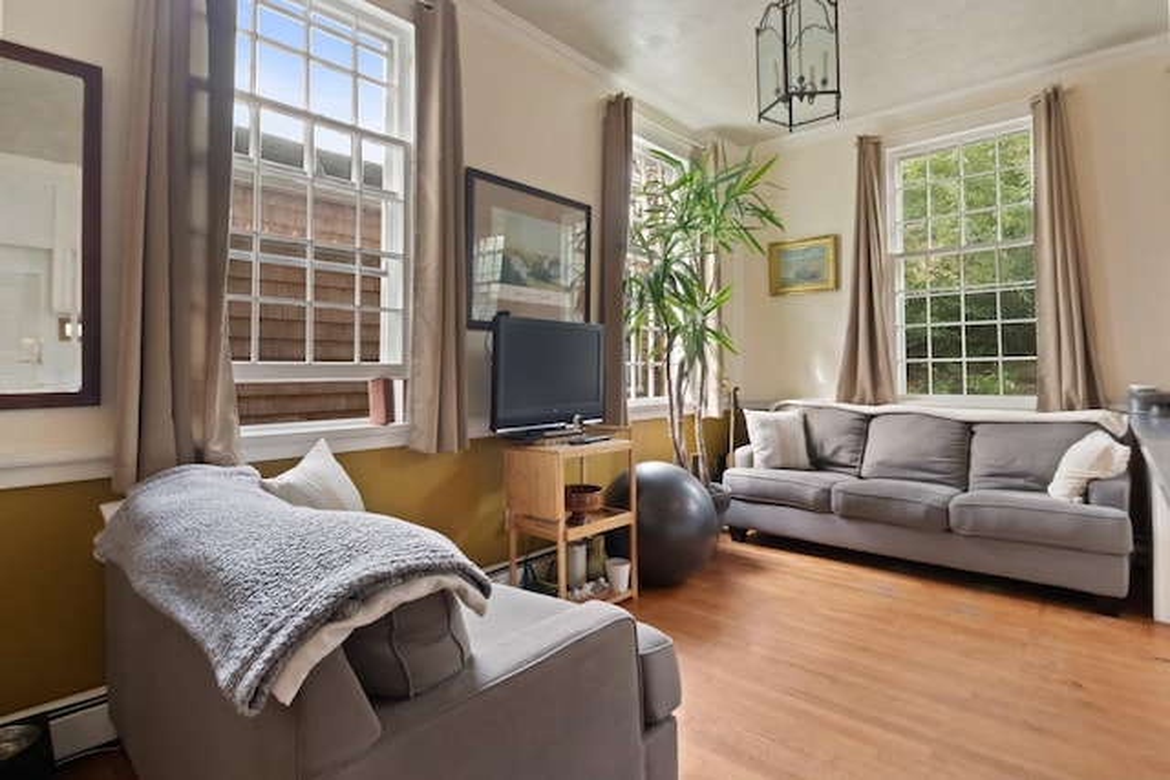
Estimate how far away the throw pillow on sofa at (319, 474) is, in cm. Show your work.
Edges: (316, 441), (364, 511)
Physical size: about 26.1 cm
Size in pixels = sqrt((364 - 316)^2 + (511 - 441)^2) = 85 px
Focal length: about 630 px
Depth = focal length * physical size / size in pixels = 630 * 26.1 / 85 = 193.4 cm
